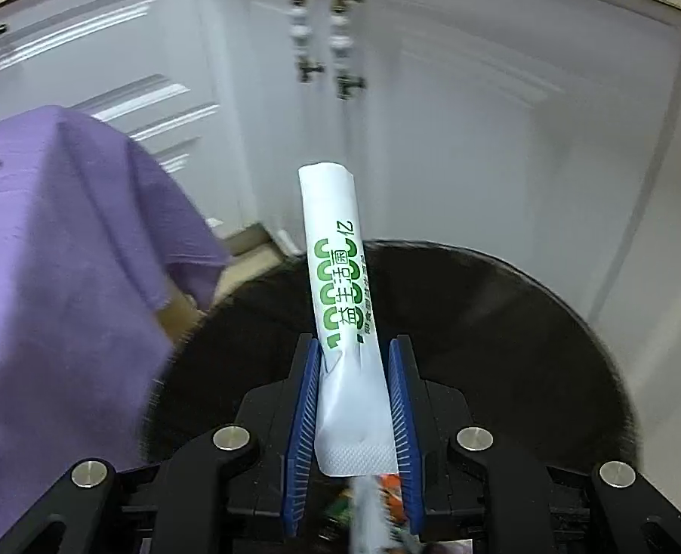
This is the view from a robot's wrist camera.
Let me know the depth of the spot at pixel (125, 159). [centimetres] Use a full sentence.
The camera sees the spot at pixel (125, 159) at a depth of 47.0 cm.
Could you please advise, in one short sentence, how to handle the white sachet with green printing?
Hold it gently but securely so that it doesn't slip or get crushed further.
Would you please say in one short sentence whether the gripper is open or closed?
The gripper is closed around a slim white packet.
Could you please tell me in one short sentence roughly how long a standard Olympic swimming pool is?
A standard Olympic swimming pool is 50 metres long.
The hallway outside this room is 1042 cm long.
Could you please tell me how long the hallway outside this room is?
1042 cm long
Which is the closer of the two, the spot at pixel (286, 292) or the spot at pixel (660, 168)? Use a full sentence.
Depth-wise, of the spot at pixel (286, 292) and the spot at pixel (660, 168), the nearer is the spot at pixel (660, 168).
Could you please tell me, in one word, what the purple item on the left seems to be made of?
Fabric
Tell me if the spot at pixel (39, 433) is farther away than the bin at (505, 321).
nope
